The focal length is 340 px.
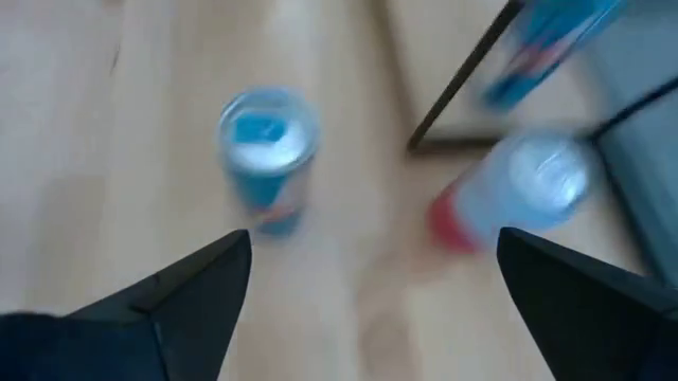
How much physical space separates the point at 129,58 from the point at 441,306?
0.37 metres

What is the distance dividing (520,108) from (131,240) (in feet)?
1.20

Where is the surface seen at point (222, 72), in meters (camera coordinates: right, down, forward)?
(-0.116, -0.117, 0.346)

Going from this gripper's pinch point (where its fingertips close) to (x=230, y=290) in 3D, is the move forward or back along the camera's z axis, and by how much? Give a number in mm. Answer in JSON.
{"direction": "back", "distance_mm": 18}

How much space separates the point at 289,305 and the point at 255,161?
5.81 inches

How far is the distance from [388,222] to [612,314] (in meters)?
0.25

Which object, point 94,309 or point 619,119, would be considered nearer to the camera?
point 94,309

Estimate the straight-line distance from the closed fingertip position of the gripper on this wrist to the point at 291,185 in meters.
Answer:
0.09

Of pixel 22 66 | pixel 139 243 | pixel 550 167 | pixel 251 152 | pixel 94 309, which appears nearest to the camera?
pixel 94 309

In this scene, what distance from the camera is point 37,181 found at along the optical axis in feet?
0.90

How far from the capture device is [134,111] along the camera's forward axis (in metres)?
0.31

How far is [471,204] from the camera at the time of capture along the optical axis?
23.9 cm

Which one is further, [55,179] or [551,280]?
[55,179]

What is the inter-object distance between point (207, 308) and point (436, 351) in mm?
249

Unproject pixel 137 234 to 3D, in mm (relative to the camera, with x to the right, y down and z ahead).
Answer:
(-159, 36, 272)

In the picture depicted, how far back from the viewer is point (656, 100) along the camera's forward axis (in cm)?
29.5

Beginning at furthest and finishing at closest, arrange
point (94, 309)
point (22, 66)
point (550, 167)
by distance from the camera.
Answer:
point (22, 66) > point (550, 167) > point (94, 309)

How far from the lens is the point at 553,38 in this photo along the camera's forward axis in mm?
236

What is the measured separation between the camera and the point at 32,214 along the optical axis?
0.27m

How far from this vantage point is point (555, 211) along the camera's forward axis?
0.20 meters

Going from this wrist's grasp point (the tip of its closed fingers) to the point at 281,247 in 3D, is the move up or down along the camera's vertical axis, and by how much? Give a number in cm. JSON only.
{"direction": "down", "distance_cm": 3.0}

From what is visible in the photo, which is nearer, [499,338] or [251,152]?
[251,152]

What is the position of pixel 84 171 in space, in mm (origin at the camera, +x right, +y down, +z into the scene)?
(-210, -14, 284)

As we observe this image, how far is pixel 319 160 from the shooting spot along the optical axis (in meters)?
0.33

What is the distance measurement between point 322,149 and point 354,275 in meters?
0.12

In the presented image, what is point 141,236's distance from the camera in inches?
10.72

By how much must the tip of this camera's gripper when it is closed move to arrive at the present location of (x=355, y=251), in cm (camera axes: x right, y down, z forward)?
(0.4, 3.5, 18.8)
